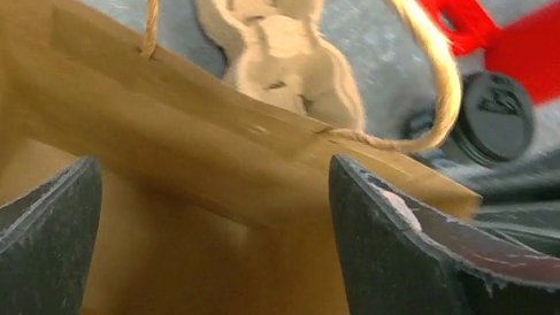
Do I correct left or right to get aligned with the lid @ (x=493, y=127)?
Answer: Right, I think.
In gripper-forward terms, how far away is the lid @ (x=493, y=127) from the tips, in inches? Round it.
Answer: That'd be 7 in.
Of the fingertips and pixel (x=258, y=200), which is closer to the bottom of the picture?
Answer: Pixel (x=258, y=200) is nearer the bottom of the picture than the fingertips.
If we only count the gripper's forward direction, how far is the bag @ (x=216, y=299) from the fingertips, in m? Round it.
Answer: Around 0.05 m to go.
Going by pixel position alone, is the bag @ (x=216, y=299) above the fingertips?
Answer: No.
